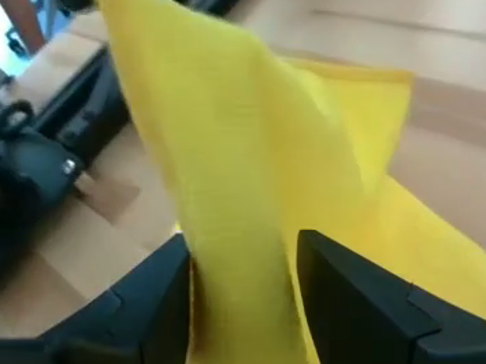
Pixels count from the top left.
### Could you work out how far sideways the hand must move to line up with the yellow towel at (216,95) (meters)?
Something like 0.007 m to the left.

